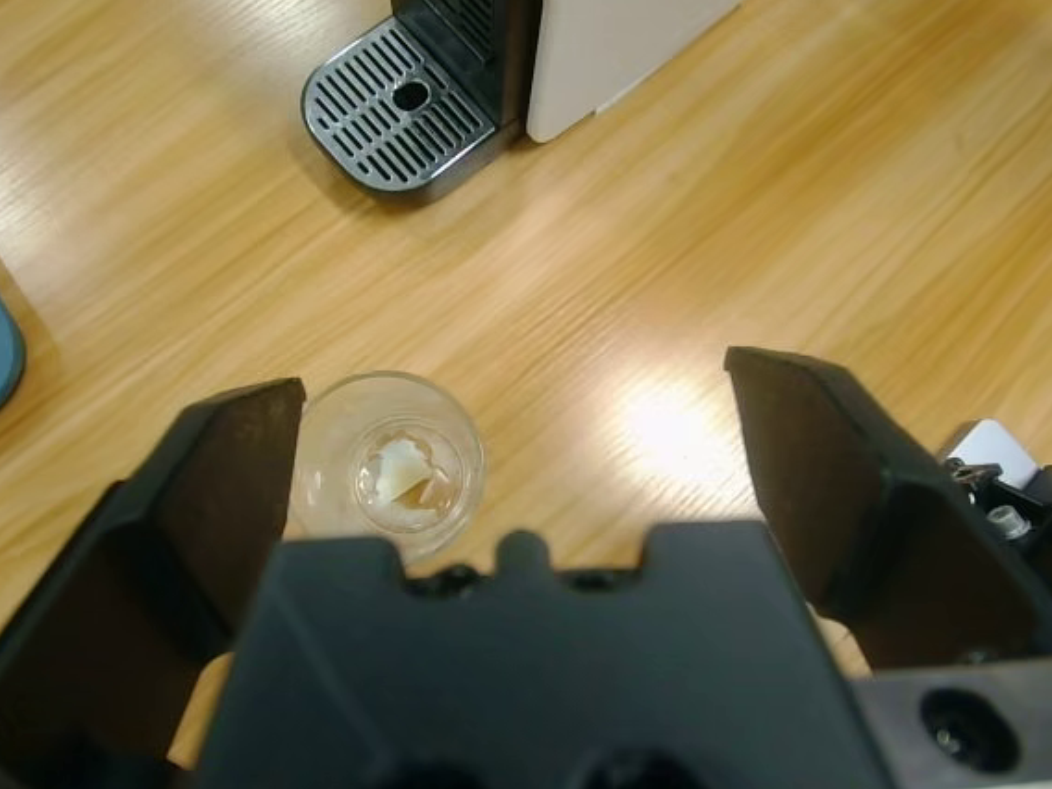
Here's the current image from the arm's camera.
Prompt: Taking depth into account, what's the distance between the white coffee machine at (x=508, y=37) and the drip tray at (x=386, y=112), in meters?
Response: Around 0.080 meters.

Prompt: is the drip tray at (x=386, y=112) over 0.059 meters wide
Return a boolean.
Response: True

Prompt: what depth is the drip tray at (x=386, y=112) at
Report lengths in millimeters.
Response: Estimated at 276 millimeters.

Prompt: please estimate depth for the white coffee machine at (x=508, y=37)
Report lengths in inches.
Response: The camera is 8.9 inches from the white coffee machine at (x=508, y=37).

